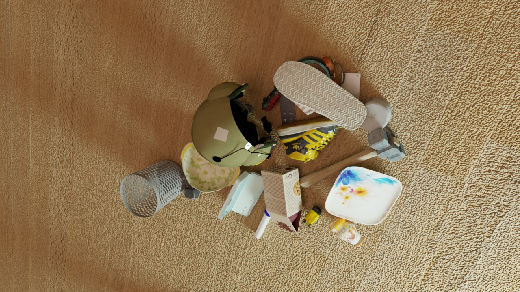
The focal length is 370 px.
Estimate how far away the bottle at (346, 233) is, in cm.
114.2
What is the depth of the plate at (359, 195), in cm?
108.1
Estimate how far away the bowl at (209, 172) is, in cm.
124.7
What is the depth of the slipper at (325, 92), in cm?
99.1
